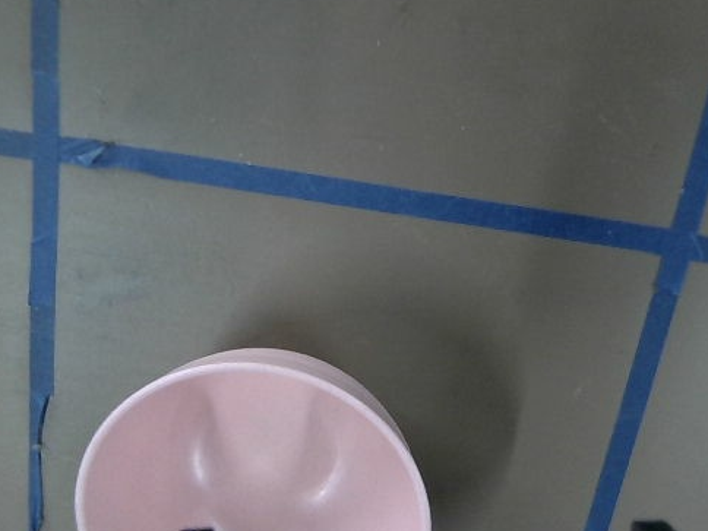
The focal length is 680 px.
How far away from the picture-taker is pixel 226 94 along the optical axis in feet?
0.799

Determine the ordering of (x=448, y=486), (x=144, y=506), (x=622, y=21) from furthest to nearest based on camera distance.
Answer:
(x=448, y=486)
(x=144, y=506)
(x=622, y=21)

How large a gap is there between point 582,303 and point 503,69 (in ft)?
0.298

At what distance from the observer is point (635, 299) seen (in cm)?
25.2

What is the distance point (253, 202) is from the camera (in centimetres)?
25.3

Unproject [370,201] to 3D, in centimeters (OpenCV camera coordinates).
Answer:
(0.6, -2.3, 25.0)

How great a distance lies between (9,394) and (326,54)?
0.615 ft

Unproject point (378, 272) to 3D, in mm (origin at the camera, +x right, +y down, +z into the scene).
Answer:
(9, 3, 256)

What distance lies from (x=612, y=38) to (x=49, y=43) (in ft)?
0.637

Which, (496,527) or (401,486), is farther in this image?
(496,527)

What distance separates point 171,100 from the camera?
245 millimetres

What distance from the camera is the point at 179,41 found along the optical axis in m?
0.240

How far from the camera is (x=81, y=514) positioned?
22.7 centimetres

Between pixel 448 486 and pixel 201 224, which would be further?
pixel 448 486

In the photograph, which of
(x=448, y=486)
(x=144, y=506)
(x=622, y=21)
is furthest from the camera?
(x=448, y=486)

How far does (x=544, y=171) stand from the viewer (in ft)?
0.797

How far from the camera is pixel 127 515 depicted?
0.247m

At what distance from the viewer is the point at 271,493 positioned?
281 millimetres

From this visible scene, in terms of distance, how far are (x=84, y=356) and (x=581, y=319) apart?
0.196 m

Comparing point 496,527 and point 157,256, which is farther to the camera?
point 496,527

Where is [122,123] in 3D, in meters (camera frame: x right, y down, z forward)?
(-0.083, -0.051, 0.249)

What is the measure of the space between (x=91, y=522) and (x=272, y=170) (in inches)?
5.45
